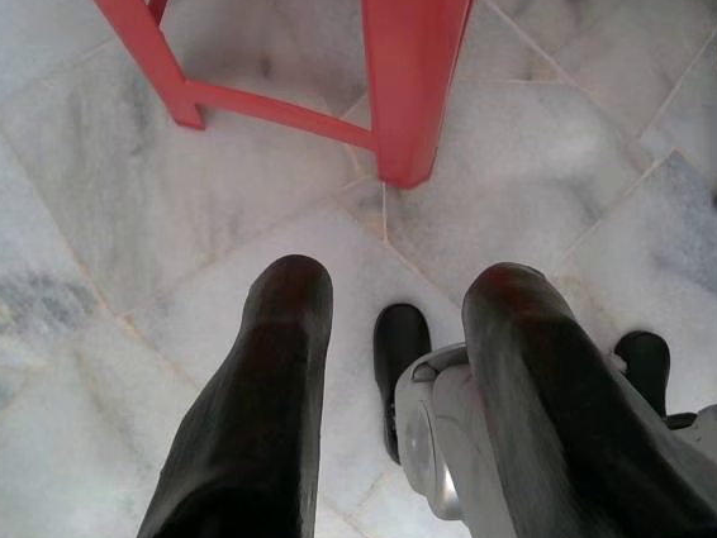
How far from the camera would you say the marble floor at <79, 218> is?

65.5 cm.

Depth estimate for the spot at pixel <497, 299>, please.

About 8.9 cm.

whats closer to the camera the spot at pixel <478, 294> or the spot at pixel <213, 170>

The spot at pixel <478, 294>, by the look of it.

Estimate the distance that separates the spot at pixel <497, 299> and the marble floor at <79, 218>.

68.4 cm

